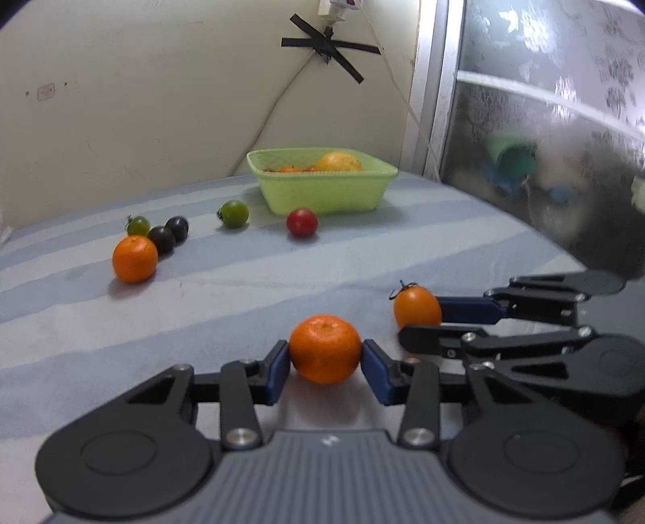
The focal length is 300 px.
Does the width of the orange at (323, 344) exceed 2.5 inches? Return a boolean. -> false
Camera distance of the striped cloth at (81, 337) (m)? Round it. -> around 0.15 metres
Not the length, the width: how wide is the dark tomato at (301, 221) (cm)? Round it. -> around 3 centimetres
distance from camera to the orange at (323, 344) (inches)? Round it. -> around 5 inches
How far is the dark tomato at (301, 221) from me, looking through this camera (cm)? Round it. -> around 28 centimetres
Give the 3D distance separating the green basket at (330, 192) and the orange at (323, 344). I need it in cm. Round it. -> around 22 centimetres
